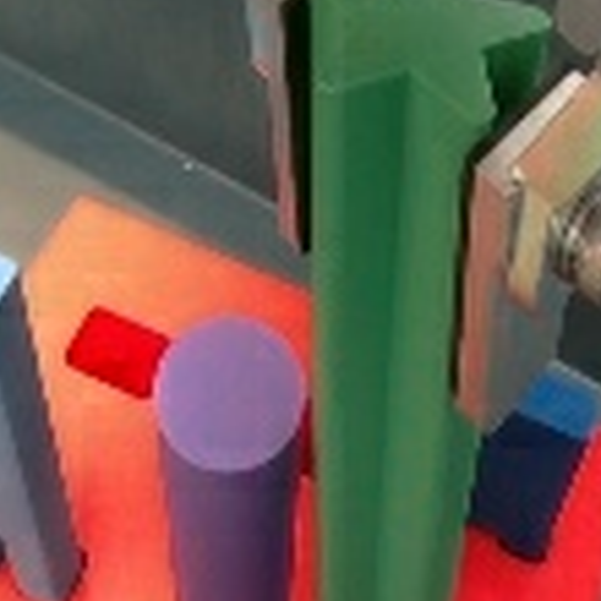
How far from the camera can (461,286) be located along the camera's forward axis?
0.132 metres

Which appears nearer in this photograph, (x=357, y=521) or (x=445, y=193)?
(x=445, y=193)

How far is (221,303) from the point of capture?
1.096ft

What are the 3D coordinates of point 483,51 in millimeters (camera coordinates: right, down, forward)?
(27, -27, 129)

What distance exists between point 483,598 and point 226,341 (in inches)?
5.12

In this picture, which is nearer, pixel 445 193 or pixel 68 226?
pixel 445 193

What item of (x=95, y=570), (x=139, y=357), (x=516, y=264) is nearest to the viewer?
(x=516, y=264)

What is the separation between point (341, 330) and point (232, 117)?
293mm

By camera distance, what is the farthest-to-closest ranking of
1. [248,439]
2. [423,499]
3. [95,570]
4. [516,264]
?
[95,570] → [248,439] → [423,499] → [516,264]

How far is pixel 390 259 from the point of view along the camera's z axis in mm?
140

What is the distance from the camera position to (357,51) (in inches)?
4.95

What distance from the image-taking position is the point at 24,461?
0.727 feet

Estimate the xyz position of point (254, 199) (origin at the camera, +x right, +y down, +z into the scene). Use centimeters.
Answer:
(-2.2, -3.7, 43.7)

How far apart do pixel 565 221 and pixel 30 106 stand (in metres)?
0.400

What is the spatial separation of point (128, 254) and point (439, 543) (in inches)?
8.12

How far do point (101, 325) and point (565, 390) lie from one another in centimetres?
17.5

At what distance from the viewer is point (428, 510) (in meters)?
0.159

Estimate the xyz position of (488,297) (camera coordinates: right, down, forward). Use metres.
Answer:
(0.027, 0.000, 0.122)

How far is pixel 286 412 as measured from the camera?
184 mm

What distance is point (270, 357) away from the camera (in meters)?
0.191

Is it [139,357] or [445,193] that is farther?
[139,357]

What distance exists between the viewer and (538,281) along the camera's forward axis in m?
0.113

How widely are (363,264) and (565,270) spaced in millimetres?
38
